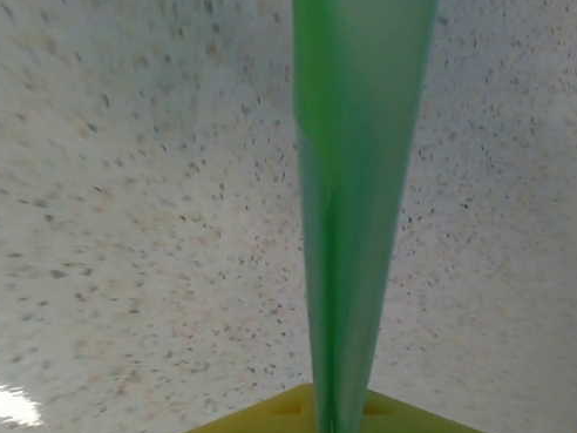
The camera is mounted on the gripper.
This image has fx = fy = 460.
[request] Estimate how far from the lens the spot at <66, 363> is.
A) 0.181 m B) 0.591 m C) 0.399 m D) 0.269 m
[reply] A)
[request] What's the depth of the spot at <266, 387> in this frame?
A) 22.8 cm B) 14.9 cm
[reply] A)
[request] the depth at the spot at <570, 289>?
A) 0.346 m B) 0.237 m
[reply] A)
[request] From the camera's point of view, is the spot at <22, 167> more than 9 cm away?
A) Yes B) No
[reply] A)
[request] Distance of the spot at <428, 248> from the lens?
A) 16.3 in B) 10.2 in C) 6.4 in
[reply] B)
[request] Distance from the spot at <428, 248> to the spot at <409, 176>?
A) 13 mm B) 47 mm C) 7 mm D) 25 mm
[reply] B)
